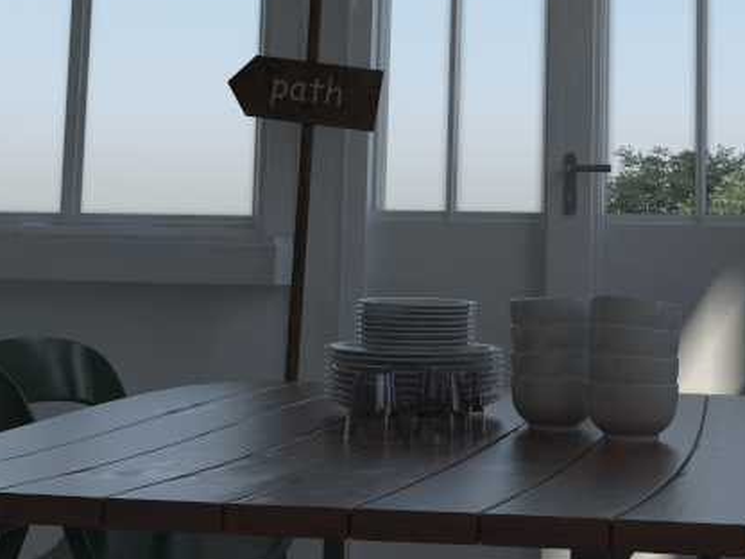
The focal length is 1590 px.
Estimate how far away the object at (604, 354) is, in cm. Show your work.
Edge pixels: (511, 367), (678, 367)
True size ≈ 26.1 cm
Apparent size = 678 - 511 = 167 px
Distance = focal length × true size / apparent size = 1590 × 26.1 / 167 = 248.5 cm
